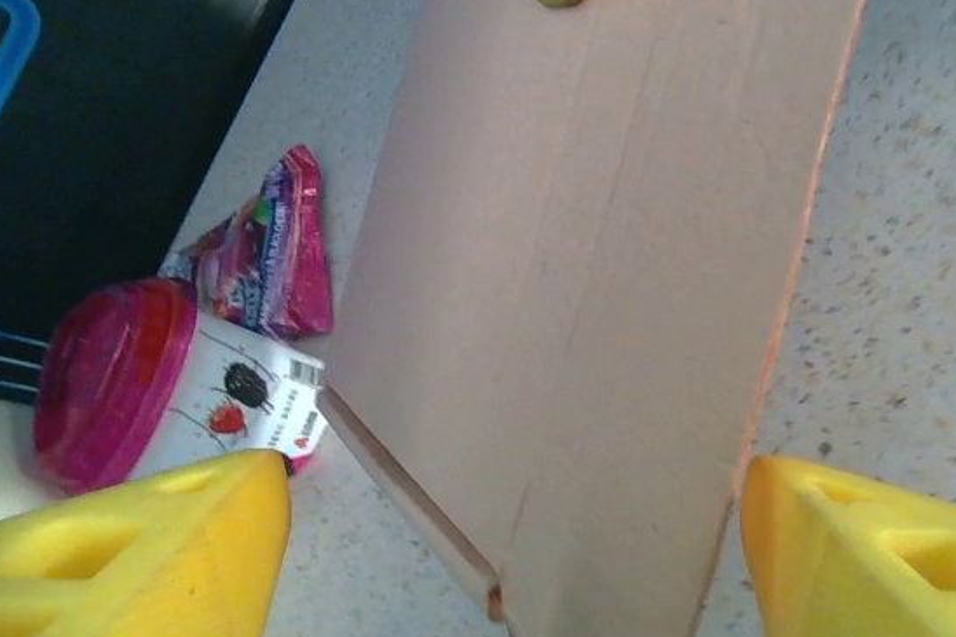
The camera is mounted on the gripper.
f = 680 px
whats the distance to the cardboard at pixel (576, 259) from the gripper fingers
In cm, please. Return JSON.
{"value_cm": 4.1}

